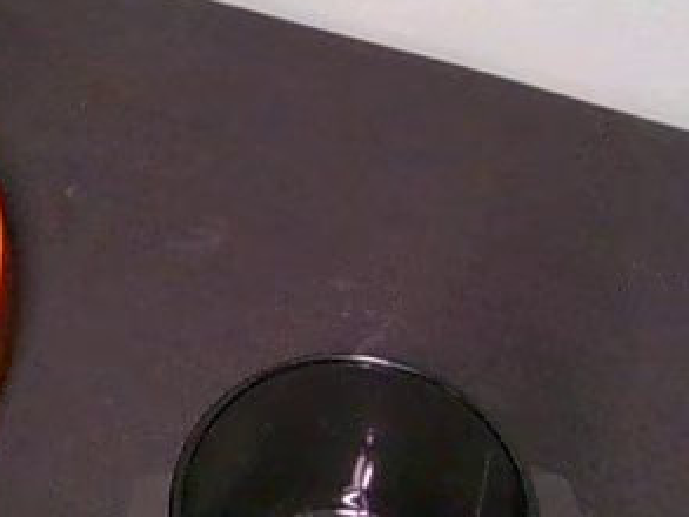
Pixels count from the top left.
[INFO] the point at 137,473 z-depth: 23.6 cm
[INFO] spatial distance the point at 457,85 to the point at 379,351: 14.6 cm
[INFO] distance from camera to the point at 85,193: 31.4 cm
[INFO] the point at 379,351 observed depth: 27.0 cm
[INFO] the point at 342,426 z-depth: 19.8 cm
